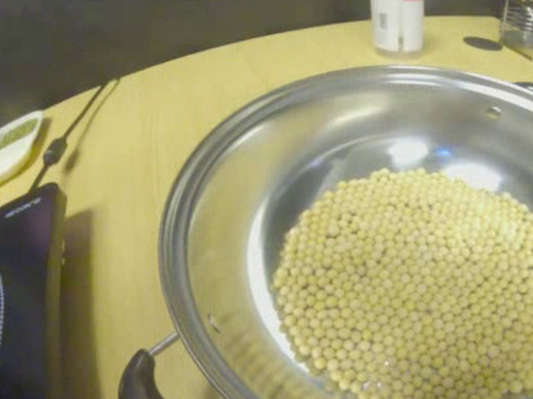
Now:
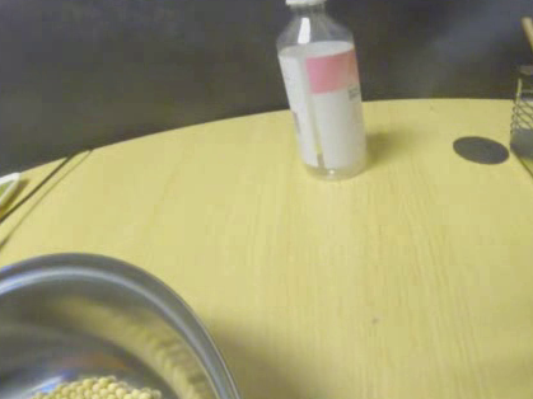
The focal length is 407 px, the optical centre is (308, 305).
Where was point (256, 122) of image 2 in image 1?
[300, 35]
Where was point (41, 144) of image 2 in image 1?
[51, 85]
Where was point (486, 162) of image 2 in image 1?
[491, 49]
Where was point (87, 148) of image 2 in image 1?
[116, 76]
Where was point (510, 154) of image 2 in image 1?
[502, 45]
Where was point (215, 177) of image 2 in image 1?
[304, 68]
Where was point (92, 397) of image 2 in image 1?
[374, 194]
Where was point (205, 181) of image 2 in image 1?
[297, 71]
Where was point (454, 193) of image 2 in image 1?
[489, 67]
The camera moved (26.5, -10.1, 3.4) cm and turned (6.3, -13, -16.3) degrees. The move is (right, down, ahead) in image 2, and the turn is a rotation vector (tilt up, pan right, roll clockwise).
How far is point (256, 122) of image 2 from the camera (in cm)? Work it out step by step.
Match in image 1: (300, 35)
Lens distortion: too large to triangulate
Depth: about 45.3 cm
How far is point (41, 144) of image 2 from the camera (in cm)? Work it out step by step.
Match in image 1: (51, 85)
Lens distortion: too large to triangulate
Depth: about 48.2 cm
